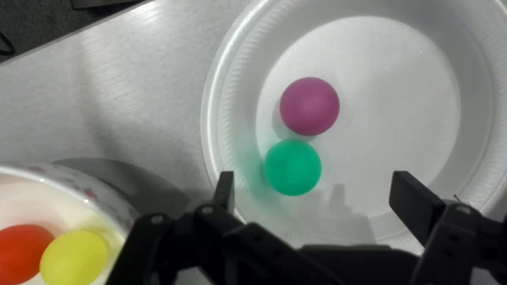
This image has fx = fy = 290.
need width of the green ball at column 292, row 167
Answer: About 1.6 inches
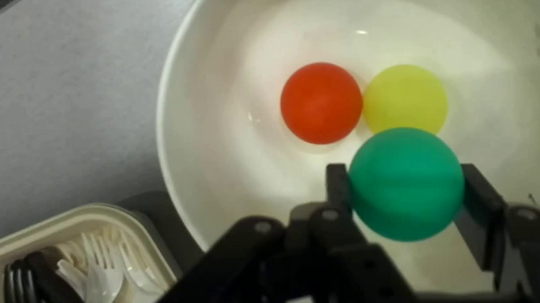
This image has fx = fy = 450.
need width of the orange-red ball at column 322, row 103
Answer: About 1.5 inches
